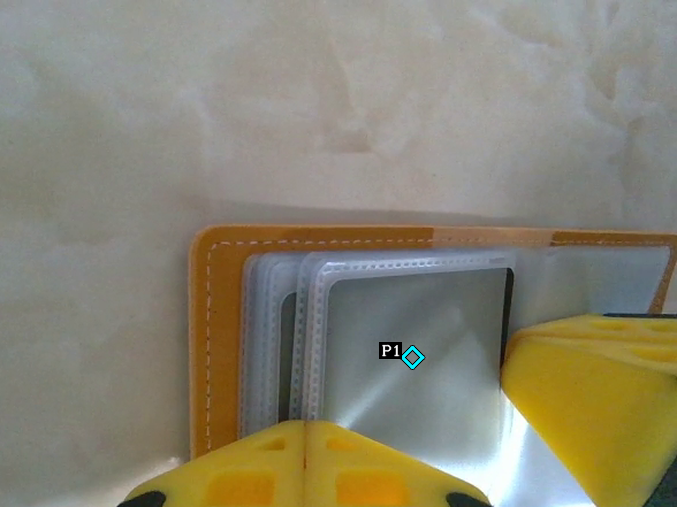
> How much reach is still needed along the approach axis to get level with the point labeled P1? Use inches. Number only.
0.7
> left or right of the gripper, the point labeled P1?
right
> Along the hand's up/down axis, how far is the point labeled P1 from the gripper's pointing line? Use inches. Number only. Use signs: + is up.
+0.4
